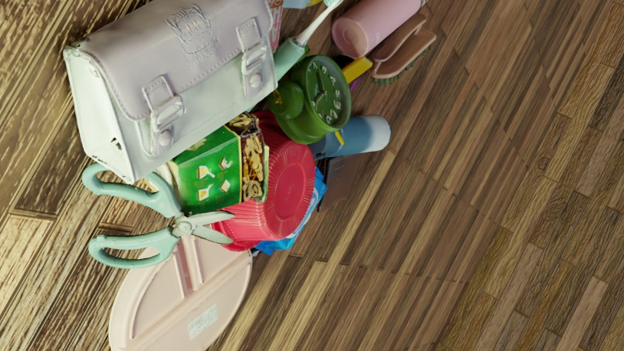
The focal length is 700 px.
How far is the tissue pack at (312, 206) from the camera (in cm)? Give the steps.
Edges: (321, 171), (257, 252)
Physical size across the line of sight: about 15.6 cm
Size in the image = sqrt((321 - 257)^2 + (252 - 171)^2) = 103 px
Distance from the camera = focal length * physical size / size in the image = 700 * 15.6 / 103 = 106.0 cm
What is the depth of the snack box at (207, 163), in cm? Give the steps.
Edges: (176, 199), (268, 148)
Physical size across the line of sight: about 11.6 cm
Size in the image = sqrt((268 - 176)^2 + (199 - 148)^2) = 105 px
Distance from the camera = focal length * physical size / size in the image = 700 * 11.6 / 105 = 77.3 cm
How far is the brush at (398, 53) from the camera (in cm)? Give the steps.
Edges: (369, 73), (426, 20)
Physical size across the line of sight: about 12.7 cm
Size in the image = sqrt((426 - 369)^2 + (73 - 20)^2) = 78 px
Distance from the camera = focal length * physical size / size in the image = 700 * 12.7 / 78 = 114.0 cm
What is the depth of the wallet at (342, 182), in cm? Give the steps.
Edges: (362, 154), (317, 211)
Physical size across the line of sight: about 12.4 cm
Size in the image = sqrt((362 - 317)^2 + (211 - 154)^2) = 73 px
Distance from the camera = focal length * physical size / size in the image = 700 * 12.4 / 73 = 118.9 cm
